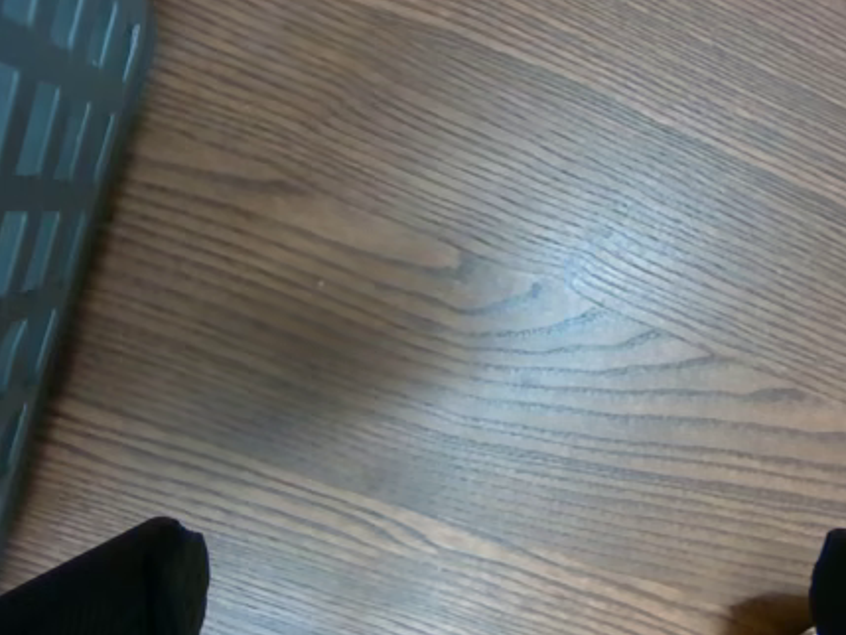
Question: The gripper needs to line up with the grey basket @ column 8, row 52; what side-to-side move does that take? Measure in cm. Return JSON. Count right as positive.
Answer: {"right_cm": -11.5}

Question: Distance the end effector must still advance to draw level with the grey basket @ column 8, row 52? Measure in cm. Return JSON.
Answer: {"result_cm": 9.1}

